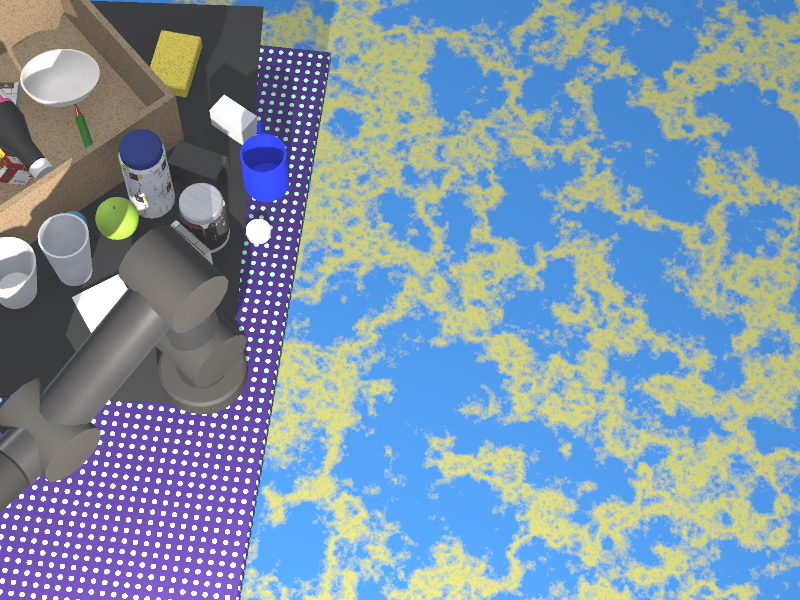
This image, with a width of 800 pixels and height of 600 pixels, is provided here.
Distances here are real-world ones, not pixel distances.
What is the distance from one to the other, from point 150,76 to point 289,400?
32.43 inches

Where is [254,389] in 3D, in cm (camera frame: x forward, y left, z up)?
(261.3, 19.9, -12.3)

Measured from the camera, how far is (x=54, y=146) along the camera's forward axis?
9.111 ft

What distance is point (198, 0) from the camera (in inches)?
145.82

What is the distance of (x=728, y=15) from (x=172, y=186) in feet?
4.679

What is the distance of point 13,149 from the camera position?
2.657 m

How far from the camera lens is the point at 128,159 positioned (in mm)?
2596

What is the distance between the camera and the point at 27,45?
2854 mm

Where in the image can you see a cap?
(258, 231)

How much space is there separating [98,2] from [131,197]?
0.377 meters

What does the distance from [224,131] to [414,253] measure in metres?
0.749

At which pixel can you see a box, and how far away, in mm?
(198, 166), 2709 mm

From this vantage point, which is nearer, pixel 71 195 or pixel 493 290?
pixel 71 195

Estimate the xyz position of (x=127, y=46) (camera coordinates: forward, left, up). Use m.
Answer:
(2.714, 0.388, 0.361)

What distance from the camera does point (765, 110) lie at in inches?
141.45

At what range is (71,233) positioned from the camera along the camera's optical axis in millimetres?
2647

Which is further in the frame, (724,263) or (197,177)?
(724,263)

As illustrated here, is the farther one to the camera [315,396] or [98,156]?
[315,396]

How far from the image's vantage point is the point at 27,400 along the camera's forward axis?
241.0 cm
